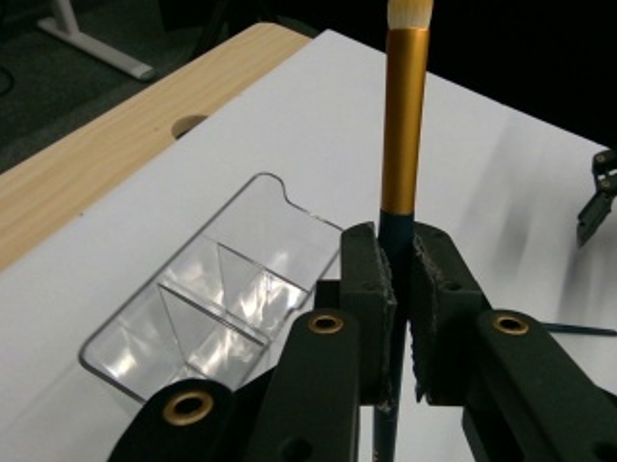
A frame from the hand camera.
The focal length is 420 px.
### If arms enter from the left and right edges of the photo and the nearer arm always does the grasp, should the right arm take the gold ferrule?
yes

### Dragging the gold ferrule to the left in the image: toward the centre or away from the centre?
toward the centre

